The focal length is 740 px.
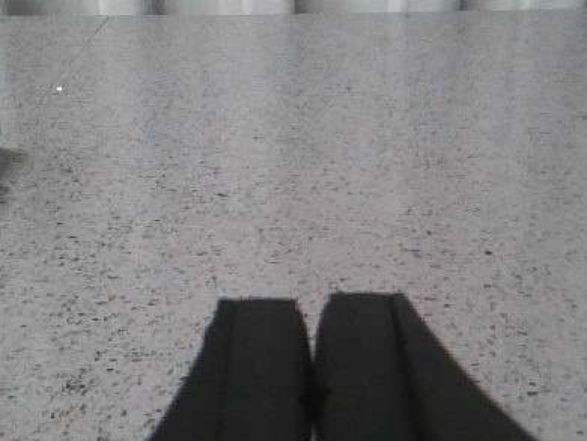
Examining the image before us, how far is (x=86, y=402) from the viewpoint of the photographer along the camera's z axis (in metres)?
0.240

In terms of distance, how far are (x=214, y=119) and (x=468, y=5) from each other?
14.73 inches

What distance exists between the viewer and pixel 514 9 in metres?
0.681

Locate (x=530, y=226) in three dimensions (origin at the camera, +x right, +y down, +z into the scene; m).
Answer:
(0.106, 0.002, 0.334)

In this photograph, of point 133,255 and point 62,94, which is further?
point 62,94

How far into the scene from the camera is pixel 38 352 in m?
0.261

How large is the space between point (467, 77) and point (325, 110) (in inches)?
4.67

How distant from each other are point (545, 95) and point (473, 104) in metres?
0.053

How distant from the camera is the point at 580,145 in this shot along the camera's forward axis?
41.0 centimetres

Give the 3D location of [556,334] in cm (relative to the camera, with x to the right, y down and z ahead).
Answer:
(9.3, 4.0, 26.8)

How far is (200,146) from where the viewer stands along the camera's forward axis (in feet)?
1.347

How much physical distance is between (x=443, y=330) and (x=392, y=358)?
0.180 meters

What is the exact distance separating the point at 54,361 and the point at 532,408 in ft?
0.511

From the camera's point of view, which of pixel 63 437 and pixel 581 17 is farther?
pixel 581 17

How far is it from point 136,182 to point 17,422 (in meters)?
0.160

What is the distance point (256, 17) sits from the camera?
2.164ft

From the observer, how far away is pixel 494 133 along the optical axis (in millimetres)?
426

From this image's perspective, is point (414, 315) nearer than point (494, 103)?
Yes

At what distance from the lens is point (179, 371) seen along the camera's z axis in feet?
0.829

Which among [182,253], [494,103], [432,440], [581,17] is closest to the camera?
[432,440]

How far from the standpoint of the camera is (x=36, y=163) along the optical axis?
0.394m

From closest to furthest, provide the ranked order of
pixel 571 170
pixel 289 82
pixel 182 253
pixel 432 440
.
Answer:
1. pixel 432 440
2. pixel 182 253
3. pixel 571 170
4. pixel 289 82

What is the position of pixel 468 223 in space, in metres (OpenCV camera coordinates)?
(0.079, 0.001, 0.337)
